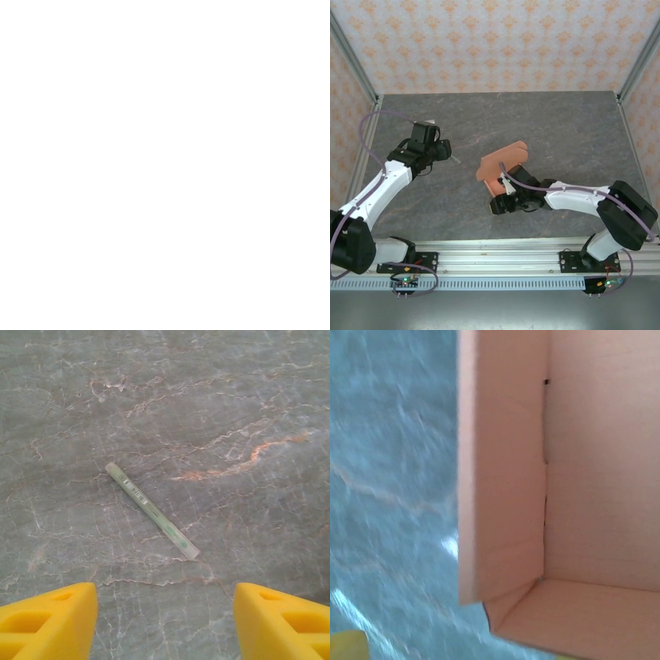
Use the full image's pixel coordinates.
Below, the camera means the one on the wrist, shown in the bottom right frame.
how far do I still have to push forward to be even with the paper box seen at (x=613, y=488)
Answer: roughly 2.6cm
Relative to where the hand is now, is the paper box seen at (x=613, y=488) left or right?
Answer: right
